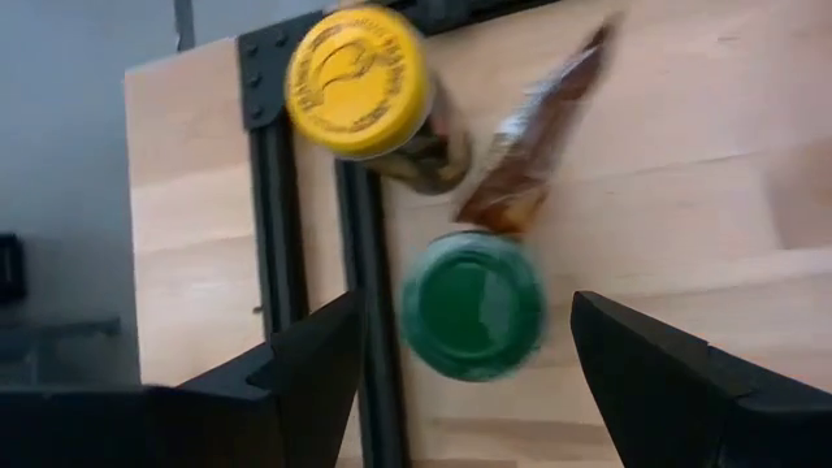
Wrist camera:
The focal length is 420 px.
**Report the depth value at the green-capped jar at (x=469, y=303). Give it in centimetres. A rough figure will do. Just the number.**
12

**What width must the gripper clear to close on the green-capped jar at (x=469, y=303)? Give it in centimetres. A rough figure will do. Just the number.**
4

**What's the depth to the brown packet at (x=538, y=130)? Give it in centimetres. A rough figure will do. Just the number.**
13

